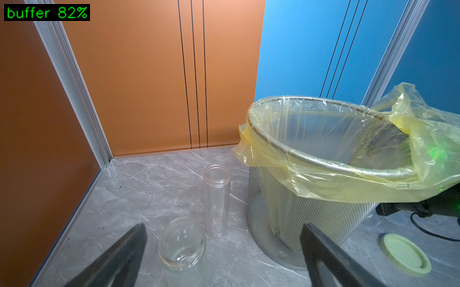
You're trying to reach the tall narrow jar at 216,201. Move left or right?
Left.
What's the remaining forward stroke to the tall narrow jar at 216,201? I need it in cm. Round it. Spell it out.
Eighteen centimetres.
